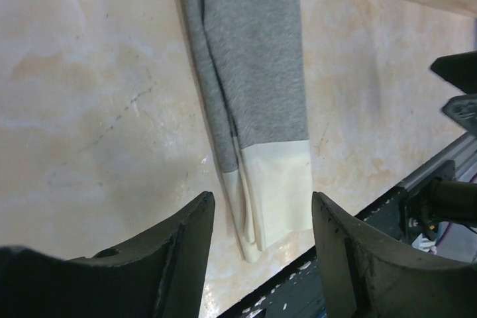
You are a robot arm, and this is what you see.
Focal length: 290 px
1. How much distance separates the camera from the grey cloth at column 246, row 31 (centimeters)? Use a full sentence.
As far as I can tell, the grey cloth is 18.7 centimeters from the camera.
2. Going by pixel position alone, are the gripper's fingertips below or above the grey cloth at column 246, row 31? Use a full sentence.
The gripper's fingertips appear below the grey cloth at column 246, row 31 in the frame.
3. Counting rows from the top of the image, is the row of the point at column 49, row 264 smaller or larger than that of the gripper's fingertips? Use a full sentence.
The row number is larger for the point at column 49, row 264.
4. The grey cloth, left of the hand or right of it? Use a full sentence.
Relative to my fingers, the grey cloth is on my left.
